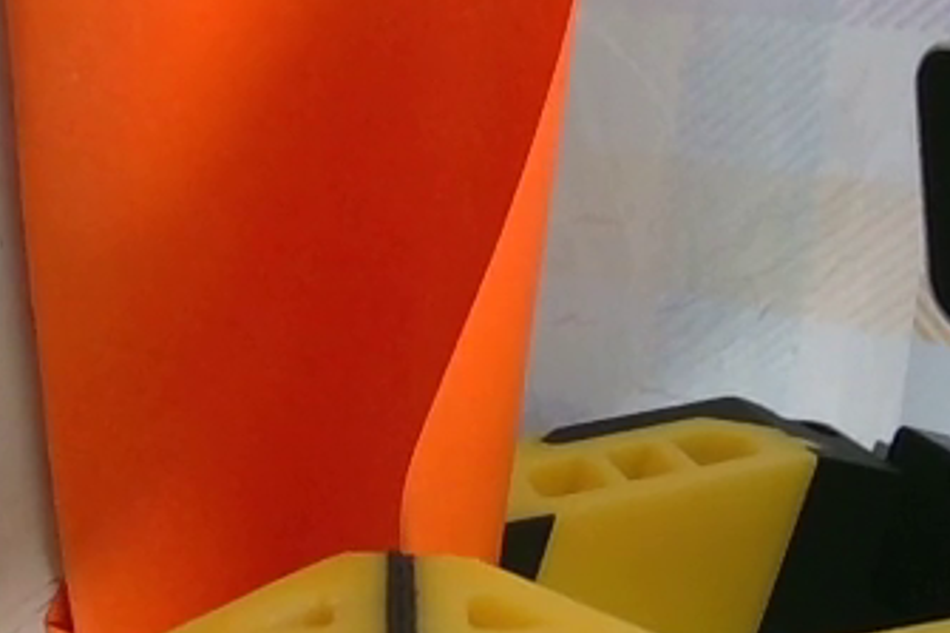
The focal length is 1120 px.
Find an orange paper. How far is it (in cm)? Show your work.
Location: (287, 123)
Edge pixels: (30, 259), (544, 214)
Size in the image = √((544 - 30)² + (259 - 214)²) = 516 px
Physical size ≈ 4.6 cm
Distance from the camera = focal length × physical size / size in the image = 1120 × 4.6 / 516 = 10.0 cm
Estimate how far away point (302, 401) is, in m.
0.103
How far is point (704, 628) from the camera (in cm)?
15.5
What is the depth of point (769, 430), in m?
0.166
